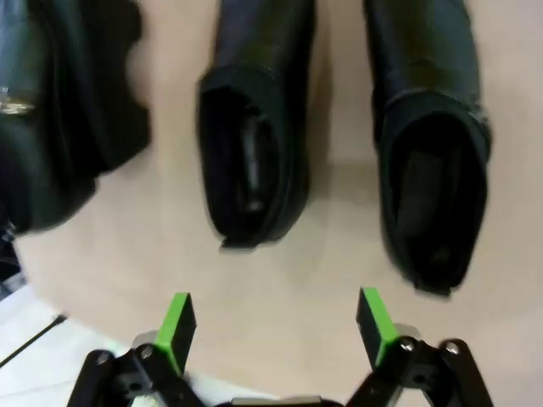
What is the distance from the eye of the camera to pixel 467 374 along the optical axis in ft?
0.256

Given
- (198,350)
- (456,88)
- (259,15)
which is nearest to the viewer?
(456,88)

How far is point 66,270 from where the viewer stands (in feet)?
1.614

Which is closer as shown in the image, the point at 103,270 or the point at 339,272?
the point at 339,272

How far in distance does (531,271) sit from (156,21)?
46.3 cm

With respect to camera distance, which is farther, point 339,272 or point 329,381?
point 329,381

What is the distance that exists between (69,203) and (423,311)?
36.2 cm

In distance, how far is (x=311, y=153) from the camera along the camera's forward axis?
0.871ft

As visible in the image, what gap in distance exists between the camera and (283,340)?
1.155 ft

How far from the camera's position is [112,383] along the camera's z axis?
0.088 m

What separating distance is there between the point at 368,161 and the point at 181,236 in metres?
0.223

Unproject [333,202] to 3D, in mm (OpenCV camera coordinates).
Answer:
(56, -7, 273)

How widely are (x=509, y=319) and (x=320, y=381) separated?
0.814 ft

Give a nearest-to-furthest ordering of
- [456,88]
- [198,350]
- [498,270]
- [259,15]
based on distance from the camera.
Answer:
[456,88] < [259,15] < [498,270] < [198,350]

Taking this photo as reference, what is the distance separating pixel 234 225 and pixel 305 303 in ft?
0.503

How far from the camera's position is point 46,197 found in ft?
0.727

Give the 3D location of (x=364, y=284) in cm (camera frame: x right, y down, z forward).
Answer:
(9.3, 7.3, 29.0)

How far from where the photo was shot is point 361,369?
329 millimetres

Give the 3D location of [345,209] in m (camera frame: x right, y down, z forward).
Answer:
(0.067, 0.000, 0.272)

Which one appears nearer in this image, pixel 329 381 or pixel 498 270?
pixel 498 270

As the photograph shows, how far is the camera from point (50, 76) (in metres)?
0.203

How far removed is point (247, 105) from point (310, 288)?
198 mm

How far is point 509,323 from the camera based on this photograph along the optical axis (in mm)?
245
